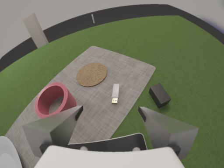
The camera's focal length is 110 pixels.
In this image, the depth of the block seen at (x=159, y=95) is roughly 8 in.
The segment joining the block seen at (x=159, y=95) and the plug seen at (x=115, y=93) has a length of 4 in.
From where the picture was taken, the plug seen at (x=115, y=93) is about 10 in away.
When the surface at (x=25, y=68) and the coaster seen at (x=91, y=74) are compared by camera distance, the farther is the surface at (x=25, y=68).
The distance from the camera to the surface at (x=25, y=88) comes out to 12 in.
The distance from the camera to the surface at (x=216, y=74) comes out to 9 in.
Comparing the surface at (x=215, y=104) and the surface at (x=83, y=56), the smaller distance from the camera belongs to the surface at (x=215, y=104).
